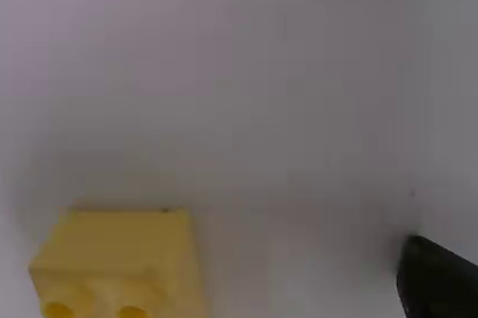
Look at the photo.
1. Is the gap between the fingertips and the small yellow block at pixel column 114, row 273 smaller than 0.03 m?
Yes
